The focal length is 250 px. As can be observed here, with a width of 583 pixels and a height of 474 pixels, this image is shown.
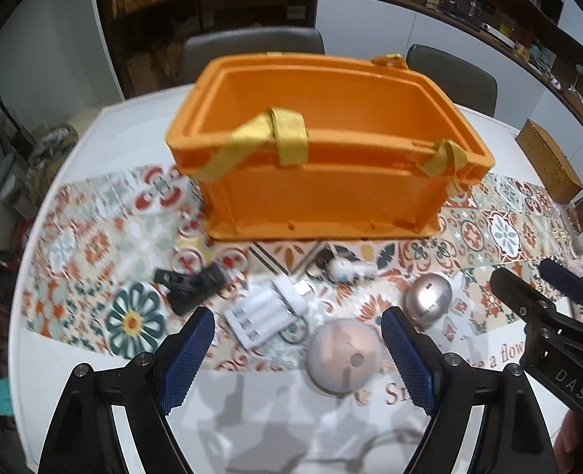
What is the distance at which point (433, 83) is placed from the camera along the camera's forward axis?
0.242 meters

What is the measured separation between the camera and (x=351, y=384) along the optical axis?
182mm

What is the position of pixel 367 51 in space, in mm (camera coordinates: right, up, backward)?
(291, 733, -728)

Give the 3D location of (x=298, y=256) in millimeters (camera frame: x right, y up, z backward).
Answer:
(8, -21, -272)

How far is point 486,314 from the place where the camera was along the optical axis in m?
0.237

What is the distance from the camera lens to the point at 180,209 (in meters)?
0.300

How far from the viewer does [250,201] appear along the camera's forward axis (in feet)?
0.761

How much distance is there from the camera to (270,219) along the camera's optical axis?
265 mm

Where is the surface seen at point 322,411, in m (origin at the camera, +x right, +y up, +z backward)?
(0.029, -0.168, -0.192)

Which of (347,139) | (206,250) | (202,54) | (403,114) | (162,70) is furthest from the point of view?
(162,70)

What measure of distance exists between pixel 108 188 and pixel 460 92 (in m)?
0.906

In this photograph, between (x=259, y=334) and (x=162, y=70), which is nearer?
(x=259, y=334)

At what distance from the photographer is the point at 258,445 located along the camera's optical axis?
0.562 ft

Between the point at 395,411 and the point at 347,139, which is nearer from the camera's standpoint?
the point at 347,139

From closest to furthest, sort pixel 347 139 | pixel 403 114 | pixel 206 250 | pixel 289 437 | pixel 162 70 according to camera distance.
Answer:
1. pixel 347 139
2. pixel 289 437
3. pixel 206 250
4. pixel 403 114
5. pixel 162 70

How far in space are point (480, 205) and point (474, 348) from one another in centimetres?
24.3

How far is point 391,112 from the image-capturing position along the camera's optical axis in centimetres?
30.6

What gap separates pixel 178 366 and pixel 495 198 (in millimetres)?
520

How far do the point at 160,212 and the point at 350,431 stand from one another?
346mm

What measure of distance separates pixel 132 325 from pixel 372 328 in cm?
26.6

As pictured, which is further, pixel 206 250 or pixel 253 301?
pixel 206 250

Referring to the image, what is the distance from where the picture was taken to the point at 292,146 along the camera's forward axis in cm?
15.5

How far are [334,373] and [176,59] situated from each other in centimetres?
124.5
